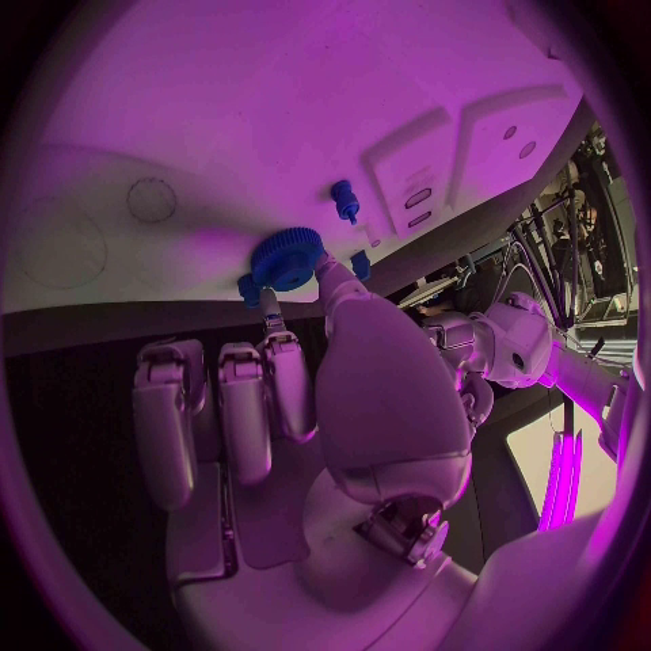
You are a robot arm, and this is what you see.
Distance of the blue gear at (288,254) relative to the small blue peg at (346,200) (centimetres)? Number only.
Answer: 5.0
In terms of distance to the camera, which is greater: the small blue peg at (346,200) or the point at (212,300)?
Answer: point at (212,300)
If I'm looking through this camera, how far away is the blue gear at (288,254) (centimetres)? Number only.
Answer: 12.2
